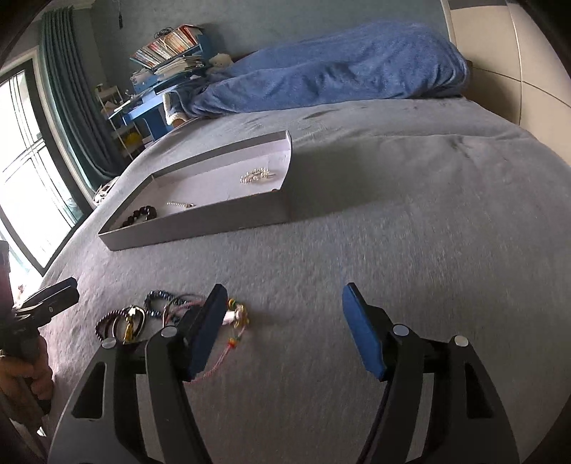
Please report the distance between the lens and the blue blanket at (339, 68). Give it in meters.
Looks like 0.677 meters.

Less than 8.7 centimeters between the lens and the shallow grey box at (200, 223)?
No

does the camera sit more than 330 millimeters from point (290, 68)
Yes

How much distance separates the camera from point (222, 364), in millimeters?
Roughly 121 millimeters.

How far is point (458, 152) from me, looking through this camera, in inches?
Depth: 9.6 inches.

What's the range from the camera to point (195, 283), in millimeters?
Point (195, 283) sits about 182 millimeters away.

